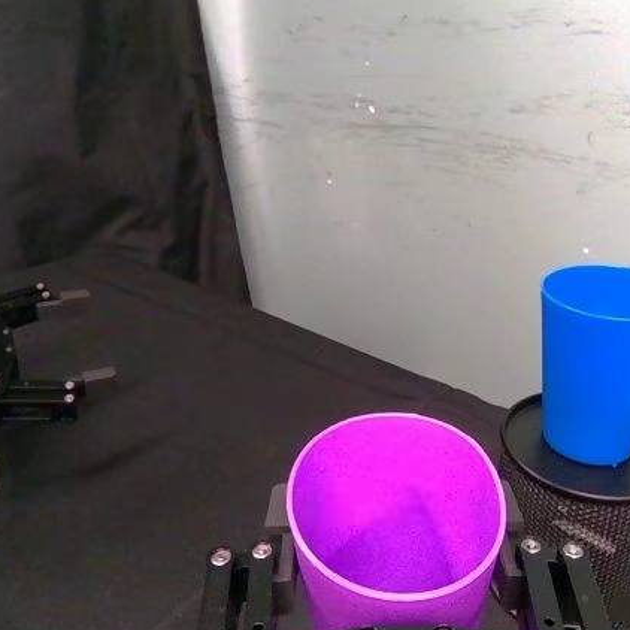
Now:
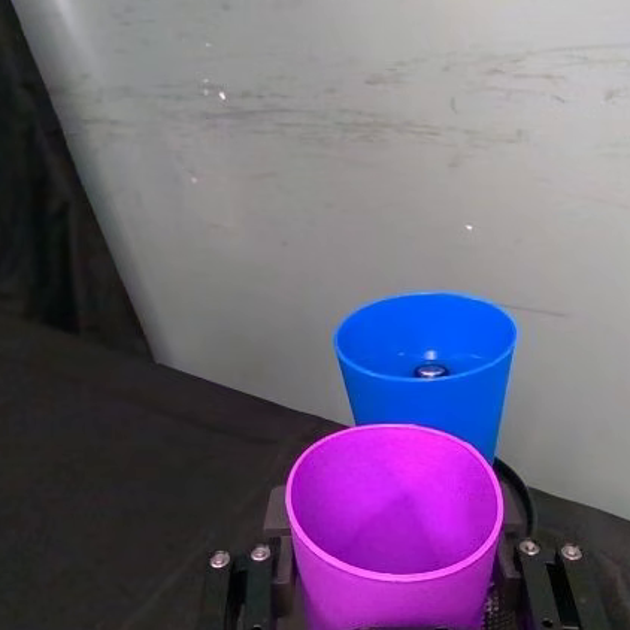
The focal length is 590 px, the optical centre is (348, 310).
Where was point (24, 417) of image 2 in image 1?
[191, 351]
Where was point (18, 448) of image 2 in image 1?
[190, 373]
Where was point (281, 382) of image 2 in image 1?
hidden
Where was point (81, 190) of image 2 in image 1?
[226, 178]
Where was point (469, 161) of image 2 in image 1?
[596, 190]
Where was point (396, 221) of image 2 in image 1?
[516, 238]
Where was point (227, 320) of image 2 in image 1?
[333, 313]
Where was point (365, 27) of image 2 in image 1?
[518, 62]
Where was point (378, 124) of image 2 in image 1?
[515, 149]
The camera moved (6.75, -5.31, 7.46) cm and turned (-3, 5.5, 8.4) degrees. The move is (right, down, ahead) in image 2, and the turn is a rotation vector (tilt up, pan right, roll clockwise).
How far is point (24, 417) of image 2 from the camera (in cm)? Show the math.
Same point in image 1: (191, 351)
Lens distortion: small
Corrected for the turn = (191, 351) rotated by (3, -5.5, -8.4) degrees = (135, 348)
Parallax in x = 135 − 24 = 111 px
Pixels from centre = 135 − 348 = -213 px
Depth = (focal length × move right − pixels from centre × move ahead) / parallax = (590 × 6.75 − (-213) × 7.46) / 111 = (3982.5 − (-1588.98)) / 111 = 5571.48 / 111 = 50.2 cm
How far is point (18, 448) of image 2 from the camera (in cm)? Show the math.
Same point in image 1: (190, 373)
Lens distortion: small
Corrected for the turn = (190, 373) rotated by (3, -5.5, -8.4) degrees = (138, 371)
Parallax in x = 138 − 18 = 120 px
Pixels from centre = 138 − 348 = -210 px
Depth = (focal length × move right − pixels from centre × move ahead) / parallax = (590 × 6.75 − (-210) × 7.46) / 120 = (3982.5 − (-1566.6)) / 120 = 5549.1 / 120 = 46.2 cm
